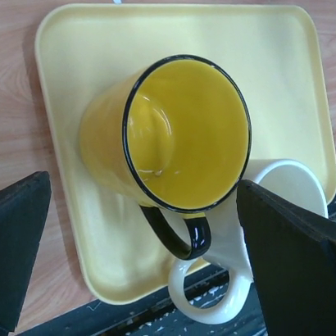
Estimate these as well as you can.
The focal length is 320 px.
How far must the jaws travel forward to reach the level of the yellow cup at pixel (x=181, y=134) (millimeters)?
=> Close to 82 millimeters.
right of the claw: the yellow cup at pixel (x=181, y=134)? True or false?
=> True
